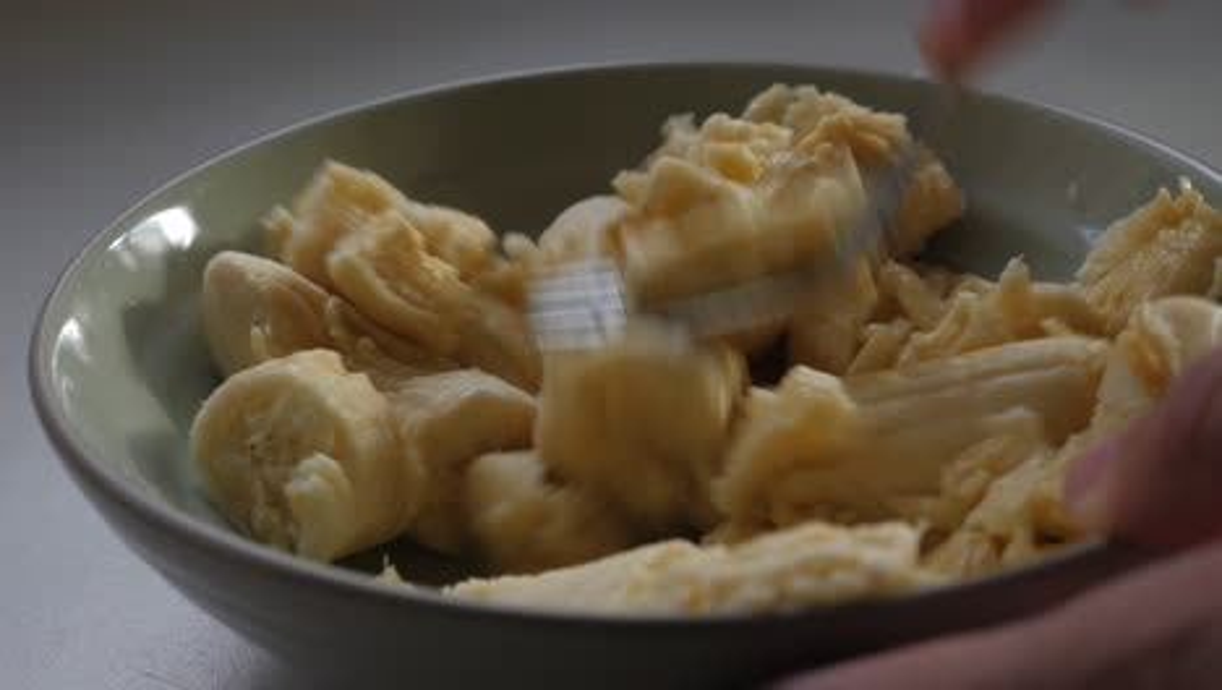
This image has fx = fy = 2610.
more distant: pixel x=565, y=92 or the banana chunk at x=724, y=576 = pixel x=565, y=92
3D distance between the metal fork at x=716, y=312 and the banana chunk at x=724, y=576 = 10 centimetres
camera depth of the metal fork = 46 centimetres
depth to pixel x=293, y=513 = 45 centimetres
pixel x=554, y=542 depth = 45 centimetres
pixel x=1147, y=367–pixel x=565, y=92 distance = 19 centimetres
